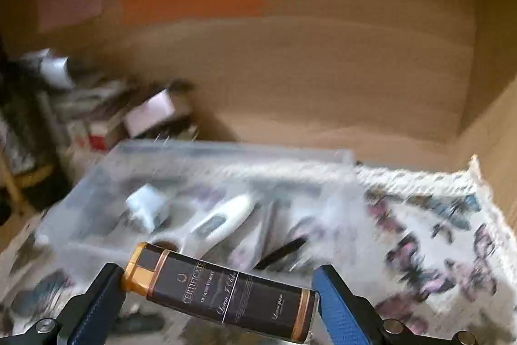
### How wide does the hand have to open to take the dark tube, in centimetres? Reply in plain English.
My estimate is 2.2 centimeters.

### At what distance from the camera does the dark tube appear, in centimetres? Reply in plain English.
The depth is 10.4 centimeters.

